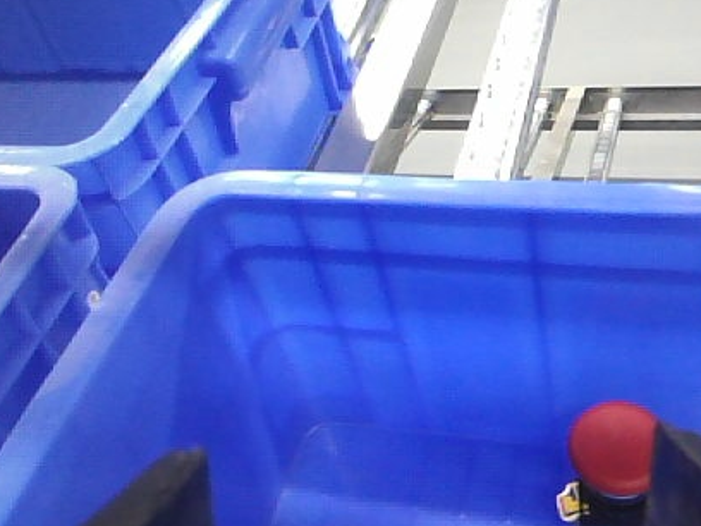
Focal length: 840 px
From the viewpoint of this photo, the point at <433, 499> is 387 millimetres away.
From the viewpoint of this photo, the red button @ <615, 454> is 301 millimetres away.
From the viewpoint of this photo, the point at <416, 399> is 391 millimetres away.
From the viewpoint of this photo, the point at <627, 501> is 301 millimetres away.
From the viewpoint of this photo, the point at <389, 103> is 615 millimetres away.
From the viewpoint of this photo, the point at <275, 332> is 379 millimetres away.
